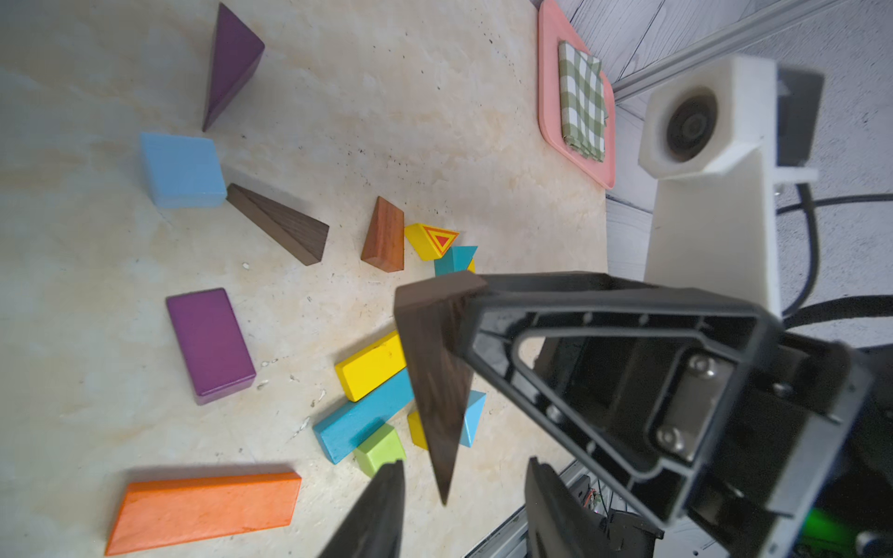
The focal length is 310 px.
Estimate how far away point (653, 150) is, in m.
0.111
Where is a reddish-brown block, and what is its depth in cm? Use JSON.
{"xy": [383, 249], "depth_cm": 26.4}
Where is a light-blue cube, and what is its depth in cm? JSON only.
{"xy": [181, 161], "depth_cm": 16.7}
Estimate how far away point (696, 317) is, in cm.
8.0
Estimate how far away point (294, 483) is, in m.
0.216
